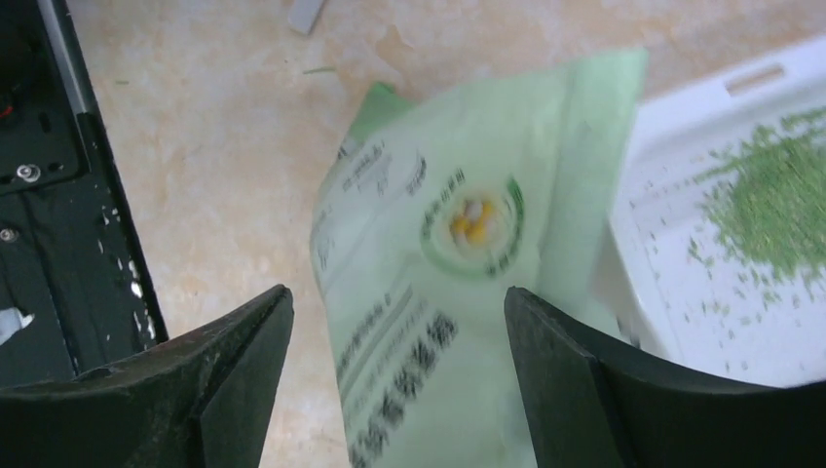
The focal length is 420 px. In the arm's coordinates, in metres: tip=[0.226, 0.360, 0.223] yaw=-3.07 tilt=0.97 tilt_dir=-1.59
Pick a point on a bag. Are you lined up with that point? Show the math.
Bag: pixel (439, 224)
Going straight down, the gripper lands at: (394, 292)
Error right in the picture ~ 0.018 m
Error up in the picture ~ 0.028 m
Picture right, in the arm's axes = (cos(yaw), sin(yaw)) = (cos(-3.07), sin(-3.07)) = (-0.997, -0.072)
Picture up, in the arm's axes = (-sin(yaw), cos(yaw)) = (0.072, -0.997)
Move = error right * picture right + error up * picture up = 0.018 * (-0.997, -0.072) + 0.028 * (0.072, -0.997) = (-0.016, -0.029) m
Goal = tip + move = (0.226, 0.360) + (-0.016, -0.029) = (0.210, 0.331) m
Length of the move = sqrt((-0.016)**2 + (-0.029)**2) = 0.033 m
Lined up (within 0.02 m)? 0.033 >= 0.02, so no
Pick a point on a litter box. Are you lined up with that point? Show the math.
Litter box: pixel (735, 326)
Going straight down, the gripper lands at: (394, 292)
Error right in the picture ~ 0.323 m
Error up in the picture ~ -0.038 m
Picture right, in the arm's axes = (cos(yaw), sin(yaw)) = (cos(-3.07), sin(-3.07)) = (-0.997, -0.072)
Picture up, in the arm's axes = (-sin(yaw), cos(yaw)) = (0.072, -0.997)
Move = error right * picture right + error up * picture up = 0.323 * (-0.997, -0.072) + (-0.038) * (0.072, -0.997) = (-0.325, 0.015) m
Goal = tip + move = (0.226, 0.360) + (-0.325, 0.015) = (-0.099, 0.375) m
Length of the move = sqrt((-0.325)**2 + 0.015**2) = 0.325 m
Lined up (within 0.02 m)? 0.325 >= 0.02, so no
